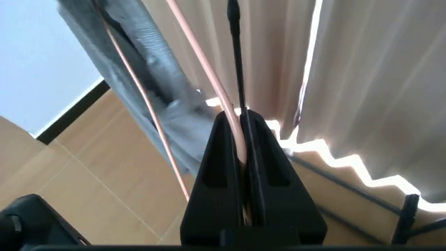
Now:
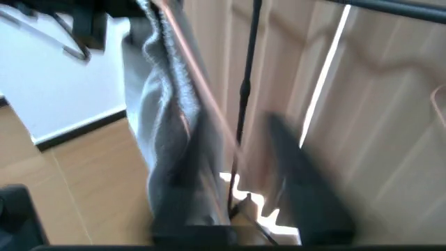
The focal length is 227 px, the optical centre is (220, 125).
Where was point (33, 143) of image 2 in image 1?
[34, 138]
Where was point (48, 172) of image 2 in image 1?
[62, 161]
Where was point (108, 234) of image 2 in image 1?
[141, 198]
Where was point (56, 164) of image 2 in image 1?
[66, 151]
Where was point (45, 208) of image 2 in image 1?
[75, 193]
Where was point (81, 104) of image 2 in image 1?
[62, 85]
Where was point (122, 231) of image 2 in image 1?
[153, 193]
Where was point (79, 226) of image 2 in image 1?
[113, 200]
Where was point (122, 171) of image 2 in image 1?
[131, 139]
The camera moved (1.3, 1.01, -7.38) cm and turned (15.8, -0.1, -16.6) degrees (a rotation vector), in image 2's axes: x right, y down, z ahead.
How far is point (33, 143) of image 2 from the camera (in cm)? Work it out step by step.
Match in image 1: (34, 138)
Lens distortion: small
With the camera's turn undone = (34, 138) rotated by (-15.8, 0.1, 16.6) degrees = (26, 146)
Disparity in x = 26 - 33 = -7 px, too small to triangulate
Depth: about 160.6 cm
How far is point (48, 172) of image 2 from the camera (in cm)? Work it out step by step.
Match in image 1: (62, 161)
Lens distortion: small
With the camera's turn undone = (62, 161) rotated by (-15.8, 0.1, 16.6) degrees = (41, 177)
Disparity in x = 41 - 48 = -7 px, too small to triangulate
Depth: about 142.4 cm
